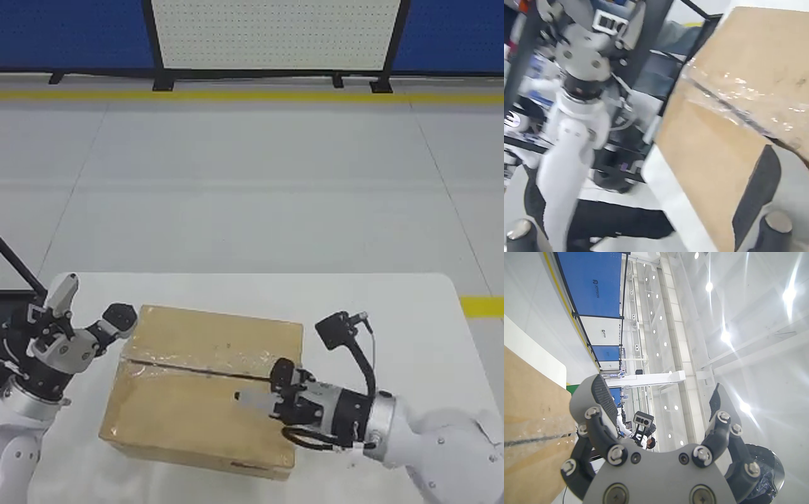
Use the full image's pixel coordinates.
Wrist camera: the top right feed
Could you figure out which of the spot at (800,204) and the spot at (556,226) is farther away?
A: the spot at (800,204)
B: the spot at (556,226)
B: the spot at (556,226)
need distance the spot at (802,235) to the spot at (696,229)
A: 29.0 centimetres
B: 43.3 centimetres
C: 19.5 centimetres
B: 43.3 centimetres
checking depth order, the spot at (802,235) or the spot at (712,167) nearer the camera?
A: the spot at (712,167)
B: the spot at (802,235)
B: the spot at (802,235)
Compute the depth difference, the spot at (696,229) minus the spot at (599,118).
A: 4.4 centimetres
B: 7.8 centimetres
B: 7.8 centimetres
Between the spot at (599,118) and the spot at (800,204), how far is it?
A: 34.6 centimetres
B: 56.8 centimetres
A: 34.6 centimetres
